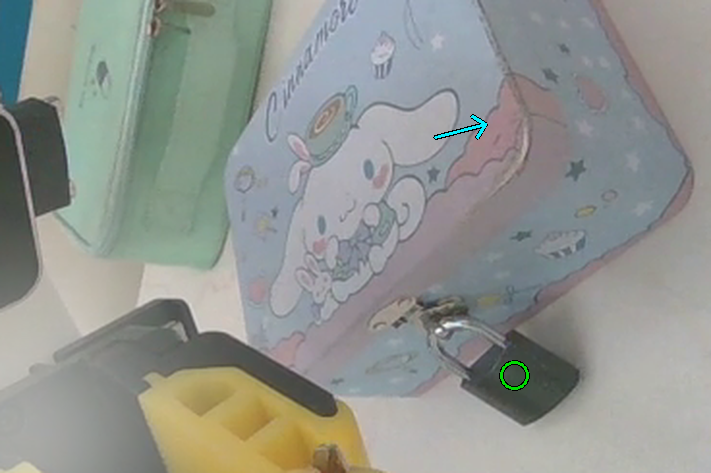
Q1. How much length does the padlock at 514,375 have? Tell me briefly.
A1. Approximately 5.1 centimeters.

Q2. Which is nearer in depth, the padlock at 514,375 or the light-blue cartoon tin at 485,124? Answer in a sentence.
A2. It looks like the light-blue cartoon tin is nearer.

